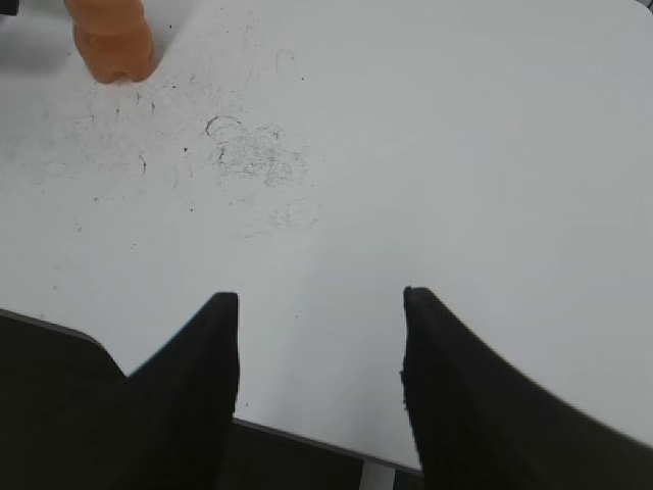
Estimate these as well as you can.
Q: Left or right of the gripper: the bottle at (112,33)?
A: Left.
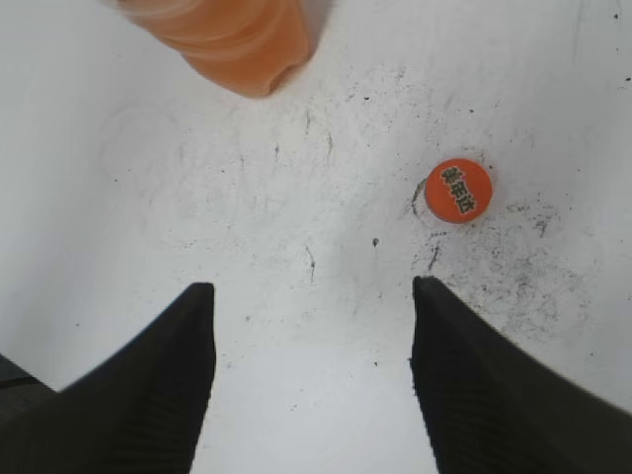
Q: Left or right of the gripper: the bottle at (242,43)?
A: Left.
